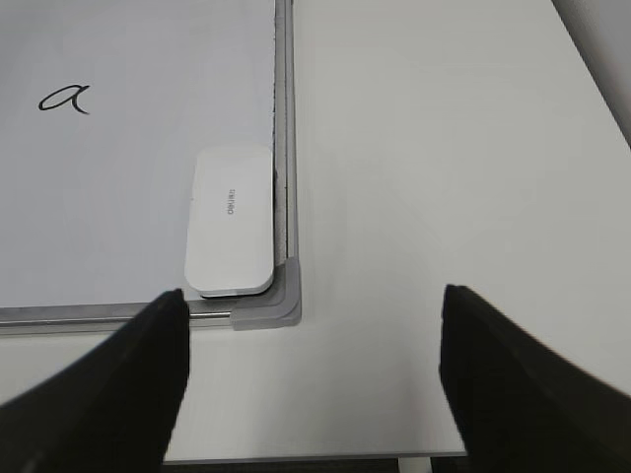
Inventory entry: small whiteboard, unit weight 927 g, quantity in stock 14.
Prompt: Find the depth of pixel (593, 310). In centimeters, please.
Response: 35.2cm

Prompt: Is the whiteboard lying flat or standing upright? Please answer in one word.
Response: Flat

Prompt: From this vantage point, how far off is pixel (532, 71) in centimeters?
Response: 49.6cm

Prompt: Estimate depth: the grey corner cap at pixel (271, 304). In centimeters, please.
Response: 34.6cm

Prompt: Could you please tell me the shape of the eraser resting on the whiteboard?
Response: It is a rectangle with rounded corners.

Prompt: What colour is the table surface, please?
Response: The table surface is white.

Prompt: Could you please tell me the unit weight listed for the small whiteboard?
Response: 927 g

